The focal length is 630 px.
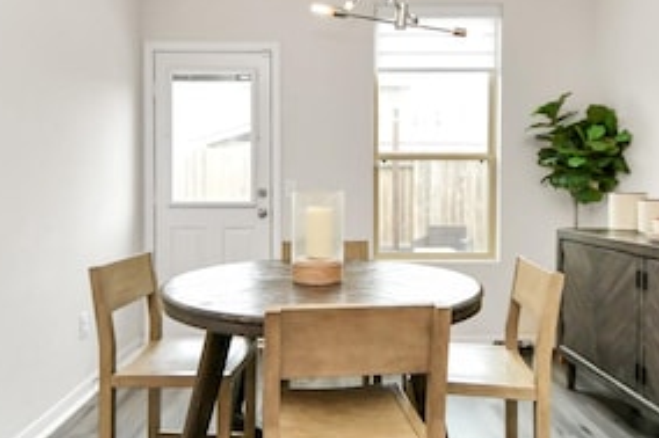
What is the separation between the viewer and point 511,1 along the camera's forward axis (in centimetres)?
429

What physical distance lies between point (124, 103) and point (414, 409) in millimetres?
2910

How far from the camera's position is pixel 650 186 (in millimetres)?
3633

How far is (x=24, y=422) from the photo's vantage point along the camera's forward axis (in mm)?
2713

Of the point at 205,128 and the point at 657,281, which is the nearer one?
the point at 657,281

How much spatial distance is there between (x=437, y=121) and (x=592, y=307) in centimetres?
182

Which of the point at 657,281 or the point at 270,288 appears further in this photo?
the point at 657,281

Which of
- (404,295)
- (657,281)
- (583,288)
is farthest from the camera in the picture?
(583,288)

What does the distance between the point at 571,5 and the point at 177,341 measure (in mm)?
3500

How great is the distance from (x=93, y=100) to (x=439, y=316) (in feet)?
8.78

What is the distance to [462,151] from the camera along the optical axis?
440cm

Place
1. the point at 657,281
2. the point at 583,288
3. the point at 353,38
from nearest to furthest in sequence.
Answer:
the point at 657,281, the point at 583,288, the point at 353,38

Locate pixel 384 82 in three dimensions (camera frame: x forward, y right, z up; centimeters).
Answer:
(438, 39, 98)

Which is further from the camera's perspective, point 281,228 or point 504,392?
point 281,228

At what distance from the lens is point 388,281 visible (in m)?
2.25

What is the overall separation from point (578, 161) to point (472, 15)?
50.7 inches

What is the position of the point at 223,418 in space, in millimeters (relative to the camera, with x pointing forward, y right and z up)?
(2149, -354, -668)

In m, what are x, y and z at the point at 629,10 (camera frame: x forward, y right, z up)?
(3.81, 1.87, 1.30)

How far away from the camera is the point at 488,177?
14.5 feet

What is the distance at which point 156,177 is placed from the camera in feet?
14.3

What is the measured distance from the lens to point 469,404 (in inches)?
128

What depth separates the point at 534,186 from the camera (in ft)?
14.2

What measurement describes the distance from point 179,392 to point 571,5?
3601 mm
